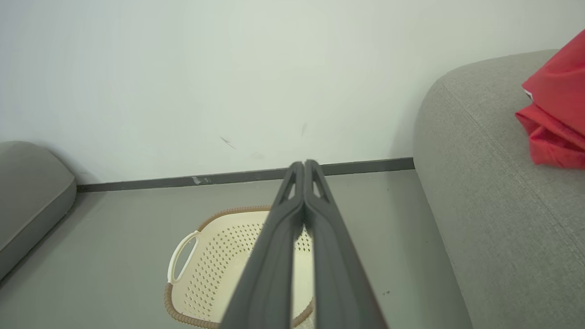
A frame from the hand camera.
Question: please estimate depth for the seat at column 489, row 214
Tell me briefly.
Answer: The seat at column 489, row 214 has a depth from the camera of 11 in.

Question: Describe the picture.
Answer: A dark gripper points over a cream basket on a grey floor, between two grey upholstered pieces, with red fabric on the right one and a white wall behind.

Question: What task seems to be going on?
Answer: The gripper may be about to put the red cloth into the basket.

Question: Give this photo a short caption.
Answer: Gripper above a laundry basket

